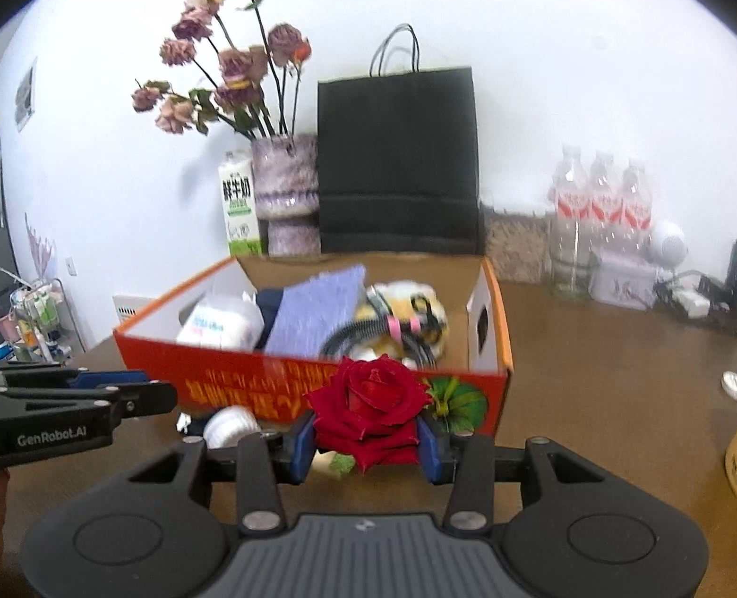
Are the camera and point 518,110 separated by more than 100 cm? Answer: no
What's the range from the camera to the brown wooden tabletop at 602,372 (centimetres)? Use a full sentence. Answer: Relative to the camera, the brown wooden tabletop at 602,372 sits at a depth of 28.6 cm.
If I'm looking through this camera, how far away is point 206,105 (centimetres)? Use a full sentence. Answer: From the viewpoint of this photo, point 206,105 is 53.7 cm away.
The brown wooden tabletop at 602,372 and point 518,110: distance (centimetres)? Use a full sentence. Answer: The segment joining the brown wooden tabletop at 602,372 and point 518,110 has a length of 44.7 cm.
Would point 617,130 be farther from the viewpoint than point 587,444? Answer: yes
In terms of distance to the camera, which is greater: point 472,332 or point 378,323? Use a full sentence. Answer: For point 472,332 versus point 378,323, the deeper object is point 472,332.
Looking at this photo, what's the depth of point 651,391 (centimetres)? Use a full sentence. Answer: The distance between the camera and point 651,391 comes out to 24.8 cm.
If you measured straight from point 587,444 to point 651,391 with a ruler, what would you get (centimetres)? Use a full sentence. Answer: Taking depth into account, point 587,444 and point 651,391 are 12.0 cm apart.
